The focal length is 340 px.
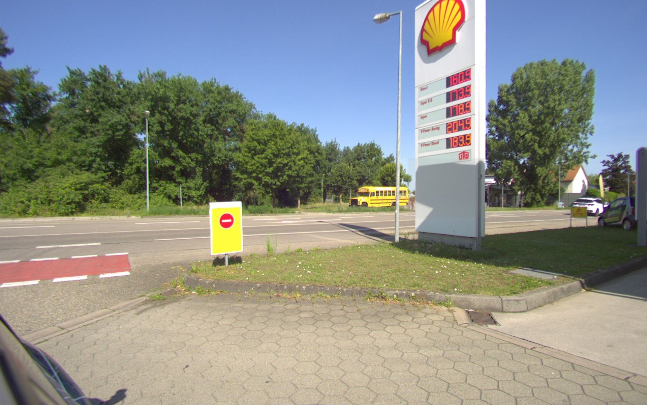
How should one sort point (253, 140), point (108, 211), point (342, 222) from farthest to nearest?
point (253, 140), point (108, 211), point (342, 222)

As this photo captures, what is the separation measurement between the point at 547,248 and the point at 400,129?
5144mm

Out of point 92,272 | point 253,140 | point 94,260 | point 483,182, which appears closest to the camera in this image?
point 92,272

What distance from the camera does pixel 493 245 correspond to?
9.67 m

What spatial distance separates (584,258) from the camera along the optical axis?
7405mm

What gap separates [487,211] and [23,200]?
3087cm

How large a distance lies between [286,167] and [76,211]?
57.2 ft

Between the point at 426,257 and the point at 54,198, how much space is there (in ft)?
94.2

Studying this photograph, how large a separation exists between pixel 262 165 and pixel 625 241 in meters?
26.7

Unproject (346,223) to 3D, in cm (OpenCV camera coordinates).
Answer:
(152, 118, 1822)

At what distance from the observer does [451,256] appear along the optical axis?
8.13m

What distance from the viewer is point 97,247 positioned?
958cm

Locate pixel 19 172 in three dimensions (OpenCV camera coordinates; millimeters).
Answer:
(-24770, -2329, 27822)

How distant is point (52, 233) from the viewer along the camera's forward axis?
12324 millimetres

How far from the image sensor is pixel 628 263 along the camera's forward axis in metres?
6.81

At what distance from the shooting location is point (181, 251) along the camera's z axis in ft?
29.7

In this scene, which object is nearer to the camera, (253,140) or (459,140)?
(459,140)

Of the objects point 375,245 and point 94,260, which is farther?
point 375,245

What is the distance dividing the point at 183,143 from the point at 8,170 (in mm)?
14077

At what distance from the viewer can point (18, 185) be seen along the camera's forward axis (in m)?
26.3

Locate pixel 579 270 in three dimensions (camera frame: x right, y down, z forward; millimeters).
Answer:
(4824, 1235, 6218)

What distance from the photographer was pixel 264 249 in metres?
9.68

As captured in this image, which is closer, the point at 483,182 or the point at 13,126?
the point at 483,182
